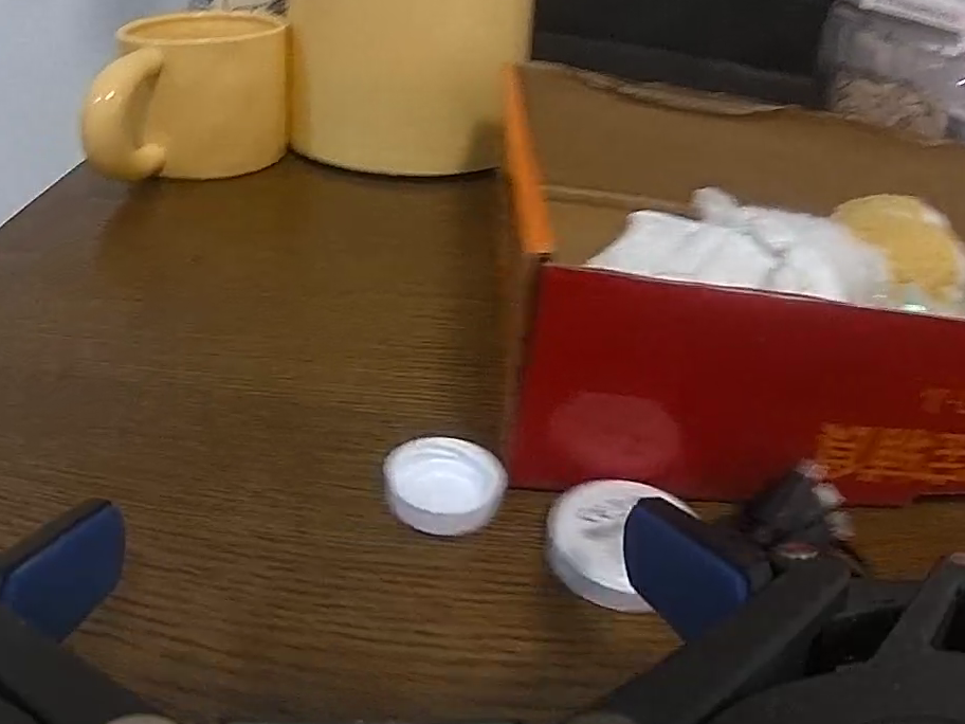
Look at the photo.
1. After turning the image a quarter turn clockwise, would the yellow mug sit below or above the white bottle cap at (441, 484)?
above
2. At the same range, which of the yellow mug or the white bottle cap at (441, 484) would return more points to a depth camera?
the yellow mug
3. If the arm swaps the places of the yellow mug and the white bottle cap at (441, 484), which way does the yellow mug travel in the image, left or right?
right
4. After exchanging the positions of the white bottle cap at (441, 484) and the yellow mug, would the camera see the yellow mug as the nearer of the two?
yes
5. If the camera can't move and both are equally far away, which of the white bottle cap at (441, 484) or the yellow mug would need a more telephoto setting to fill the picture?
the white bottle cap
6. If this were one lens of a stereo pair, which would show the smaller disparity between left and right images: the yellow mug or the white bottle cap at (441, 484)?
the yellow mug
